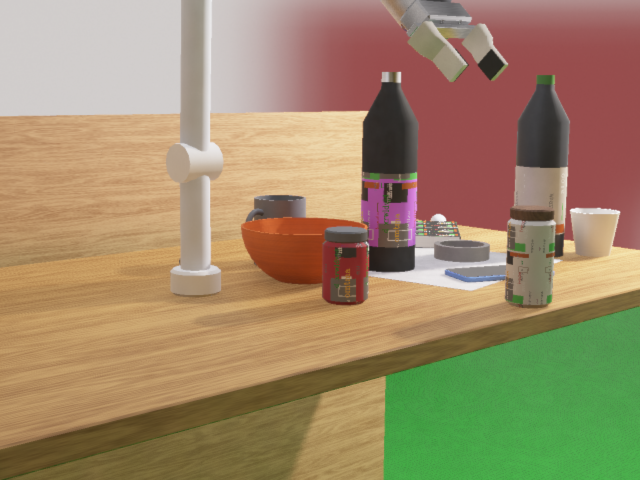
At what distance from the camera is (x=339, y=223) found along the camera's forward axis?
1571 mm

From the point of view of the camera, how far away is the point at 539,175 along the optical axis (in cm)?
169.7

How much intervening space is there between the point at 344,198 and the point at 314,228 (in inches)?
23.47

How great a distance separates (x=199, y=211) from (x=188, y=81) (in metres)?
0.176

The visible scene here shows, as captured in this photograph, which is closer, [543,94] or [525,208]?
[525,208]

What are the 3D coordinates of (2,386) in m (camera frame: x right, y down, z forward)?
(-0.305, 0.141, 0.961)

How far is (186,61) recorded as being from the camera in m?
1.334

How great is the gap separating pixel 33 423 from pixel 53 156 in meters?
0.910

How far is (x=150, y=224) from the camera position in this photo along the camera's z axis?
6.042 ft

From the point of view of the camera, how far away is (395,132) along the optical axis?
1.535m

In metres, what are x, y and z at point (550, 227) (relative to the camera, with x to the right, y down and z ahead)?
(0.302, -0.016, 1.310)

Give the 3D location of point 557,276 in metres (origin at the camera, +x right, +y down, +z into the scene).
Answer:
(0.369, 0.057, 1.553)

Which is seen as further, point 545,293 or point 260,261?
point 260,261

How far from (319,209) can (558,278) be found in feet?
2.325

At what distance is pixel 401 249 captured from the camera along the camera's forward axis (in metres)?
1.566

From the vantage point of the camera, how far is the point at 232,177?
195.9 cm

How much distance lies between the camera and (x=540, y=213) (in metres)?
1.303

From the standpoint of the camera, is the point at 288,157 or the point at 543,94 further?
the point at 288,157

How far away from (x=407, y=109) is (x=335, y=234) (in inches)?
12.81

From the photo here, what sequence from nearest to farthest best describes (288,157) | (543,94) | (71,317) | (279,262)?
1. (71,317)
2. (279,262)
3. (543,94)
4. (288,157)

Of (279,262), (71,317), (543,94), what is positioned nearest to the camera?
(71,317)

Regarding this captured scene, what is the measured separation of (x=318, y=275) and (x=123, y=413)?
0.596 metres

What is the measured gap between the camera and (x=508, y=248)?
52.46 inches
